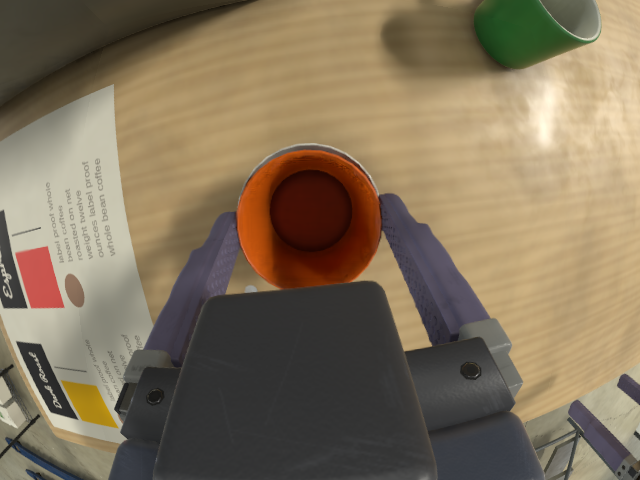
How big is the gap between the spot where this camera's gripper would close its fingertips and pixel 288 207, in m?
0.06

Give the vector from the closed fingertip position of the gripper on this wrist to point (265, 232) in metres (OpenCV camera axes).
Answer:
(-0.030, 0.008, 0.036)

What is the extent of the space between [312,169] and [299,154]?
6.8cm

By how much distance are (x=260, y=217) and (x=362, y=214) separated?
0.07m

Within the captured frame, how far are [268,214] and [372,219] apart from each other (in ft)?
0.28

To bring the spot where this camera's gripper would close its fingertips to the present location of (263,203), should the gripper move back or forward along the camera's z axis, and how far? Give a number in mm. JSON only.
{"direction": "forward", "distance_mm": 34}

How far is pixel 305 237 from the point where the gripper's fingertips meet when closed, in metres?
0.06

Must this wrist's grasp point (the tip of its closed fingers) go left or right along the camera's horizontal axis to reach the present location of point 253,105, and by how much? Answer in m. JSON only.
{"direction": "left", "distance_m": 0.048}

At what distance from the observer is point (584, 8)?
0.443 ft

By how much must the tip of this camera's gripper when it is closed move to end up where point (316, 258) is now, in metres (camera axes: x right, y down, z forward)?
(0.004, 0.026, 0.048)

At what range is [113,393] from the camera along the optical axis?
0.953ft

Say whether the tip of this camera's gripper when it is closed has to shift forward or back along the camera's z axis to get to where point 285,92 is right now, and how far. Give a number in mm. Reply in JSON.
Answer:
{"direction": "forward", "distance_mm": 62}

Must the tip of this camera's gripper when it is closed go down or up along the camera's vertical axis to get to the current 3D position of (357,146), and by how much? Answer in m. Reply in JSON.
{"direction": "up", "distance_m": 0.062}

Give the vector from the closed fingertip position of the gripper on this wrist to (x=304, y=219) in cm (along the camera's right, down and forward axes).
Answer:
(-0.5, -0.2, 5.8)

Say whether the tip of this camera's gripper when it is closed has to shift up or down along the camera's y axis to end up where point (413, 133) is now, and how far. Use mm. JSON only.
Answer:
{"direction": "up", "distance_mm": 74}

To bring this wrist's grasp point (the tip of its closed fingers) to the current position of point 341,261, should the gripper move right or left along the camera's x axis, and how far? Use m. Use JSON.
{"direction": "right", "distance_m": 0.019}

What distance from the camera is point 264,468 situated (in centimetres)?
2.5

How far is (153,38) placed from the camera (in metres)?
0.21

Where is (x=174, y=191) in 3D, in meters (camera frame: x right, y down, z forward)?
(-0.125, -0.042, 0.245)

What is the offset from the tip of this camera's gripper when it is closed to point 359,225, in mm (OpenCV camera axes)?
(32, 4, 32)
